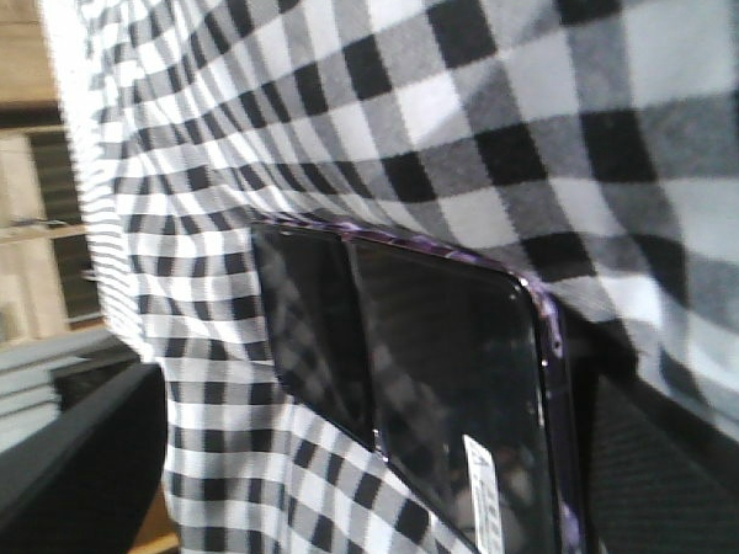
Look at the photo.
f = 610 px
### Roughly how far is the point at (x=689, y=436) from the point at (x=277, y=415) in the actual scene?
~0.202 m.

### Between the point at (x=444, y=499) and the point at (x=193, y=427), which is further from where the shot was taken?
The point at (x=193, y=427).

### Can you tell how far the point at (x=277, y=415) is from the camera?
~0.262 m.

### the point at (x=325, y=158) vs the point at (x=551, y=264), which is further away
The point at (x=325, y=158).

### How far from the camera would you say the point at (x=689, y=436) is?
~0.081 m.

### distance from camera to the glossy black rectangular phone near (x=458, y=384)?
~0.129 m.

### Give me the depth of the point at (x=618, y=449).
~0.090 m.

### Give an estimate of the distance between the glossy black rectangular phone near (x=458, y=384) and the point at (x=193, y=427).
~0.167 m.

